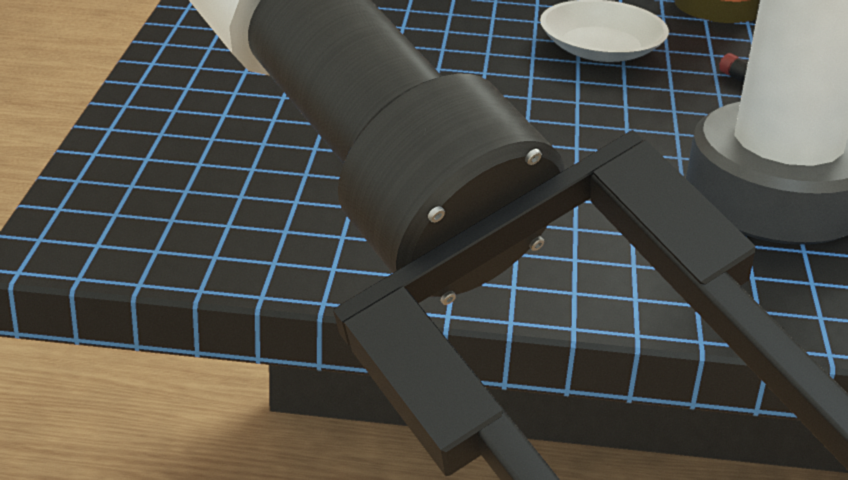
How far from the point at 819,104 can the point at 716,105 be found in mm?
146

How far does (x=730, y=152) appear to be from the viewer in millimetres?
647

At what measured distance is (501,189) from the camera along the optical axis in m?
0.396

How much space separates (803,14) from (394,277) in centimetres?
29.8

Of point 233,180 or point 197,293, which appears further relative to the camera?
point 233,180

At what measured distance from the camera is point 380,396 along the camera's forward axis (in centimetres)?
148.0

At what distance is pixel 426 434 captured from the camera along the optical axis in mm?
363

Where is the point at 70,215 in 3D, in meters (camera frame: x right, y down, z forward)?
(-0.166, -0.012, 0.636)

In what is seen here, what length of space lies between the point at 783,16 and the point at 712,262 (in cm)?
26.4

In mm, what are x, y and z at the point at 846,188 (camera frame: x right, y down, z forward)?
(197, -24, 630)

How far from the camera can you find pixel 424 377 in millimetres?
370

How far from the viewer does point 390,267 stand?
404 millimetres

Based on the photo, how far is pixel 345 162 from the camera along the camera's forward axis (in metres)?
0.405

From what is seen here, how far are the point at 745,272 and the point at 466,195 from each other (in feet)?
0.275

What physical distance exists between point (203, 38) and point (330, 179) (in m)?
0.182

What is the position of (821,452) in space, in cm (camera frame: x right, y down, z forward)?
(42.9, 22.9, 145.8)

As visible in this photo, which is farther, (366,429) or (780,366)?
(366,429)

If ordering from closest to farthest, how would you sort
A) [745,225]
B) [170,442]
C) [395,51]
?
[395,51] → [745,225] → [170,442]

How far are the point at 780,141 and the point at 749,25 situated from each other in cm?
25.1

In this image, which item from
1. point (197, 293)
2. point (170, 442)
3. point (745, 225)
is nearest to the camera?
point (197, 293)

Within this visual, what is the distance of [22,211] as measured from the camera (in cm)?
63.7

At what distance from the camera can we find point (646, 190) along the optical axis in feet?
1.309

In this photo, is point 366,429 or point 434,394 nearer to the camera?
point 434,394
